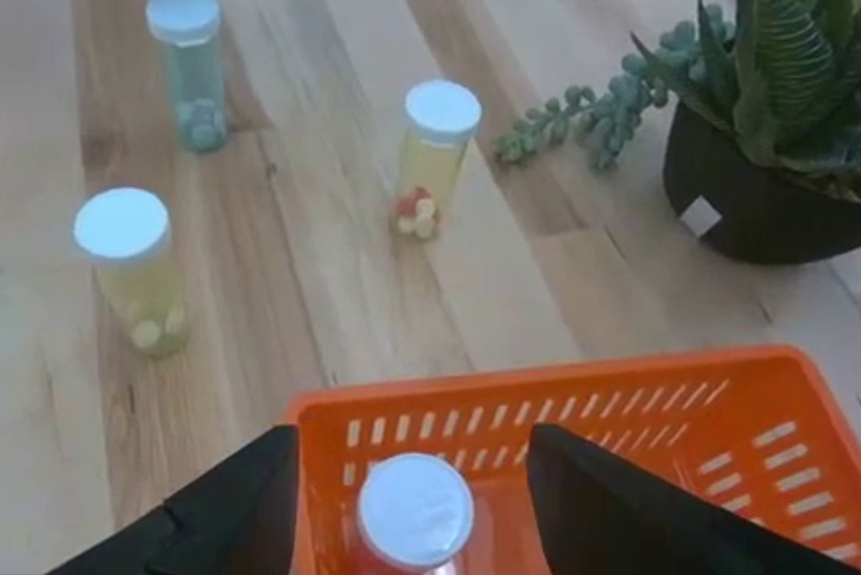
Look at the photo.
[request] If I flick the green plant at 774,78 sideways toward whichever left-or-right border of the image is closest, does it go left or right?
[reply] right
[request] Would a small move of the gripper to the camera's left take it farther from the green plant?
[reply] yes
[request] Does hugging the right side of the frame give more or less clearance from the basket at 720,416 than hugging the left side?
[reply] less
